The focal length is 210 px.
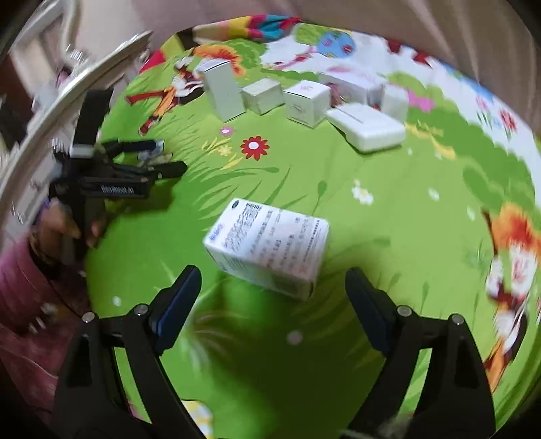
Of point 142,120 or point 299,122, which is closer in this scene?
point 299,122

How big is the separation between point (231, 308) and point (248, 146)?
17.0 cm

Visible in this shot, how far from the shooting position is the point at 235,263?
12.3 centimetres

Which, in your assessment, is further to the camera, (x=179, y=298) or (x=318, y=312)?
(x=318, y=312)

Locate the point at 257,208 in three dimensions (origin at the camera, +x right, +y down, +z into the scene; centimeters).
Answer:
(-0.9, -0.2, 12.8)

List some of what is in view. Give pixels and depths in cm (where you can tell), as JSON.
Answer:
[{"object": "silver rail", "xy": [78, 84]}, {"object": "flat white case", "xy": [366, 126], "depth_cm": 17.9}, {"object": "white printed box", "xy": [268, 244], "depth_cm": 11.4}]

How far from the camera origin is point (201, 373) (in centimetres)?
11.1

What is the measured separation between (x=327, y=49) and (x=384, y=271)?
1.561 ft

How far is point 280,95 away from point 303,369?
0.30 m

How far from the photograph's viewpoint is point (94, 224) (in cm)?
18.3

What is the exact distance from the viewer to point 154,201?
0.21m

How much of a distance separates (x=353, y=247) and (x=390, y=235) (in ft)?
0.11

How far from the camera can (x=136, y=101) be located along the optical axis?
0.29m

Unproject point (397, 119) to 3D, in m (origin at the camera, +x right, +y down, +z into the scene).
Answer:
(0.150, -0.111, 0.200)

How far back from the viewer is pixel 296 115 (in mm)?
228

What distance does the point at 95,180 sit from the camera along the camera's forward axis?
13.8 cm

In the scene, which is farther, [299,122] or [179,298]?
[299,122]

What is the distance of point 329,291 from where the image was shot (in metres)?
0.13
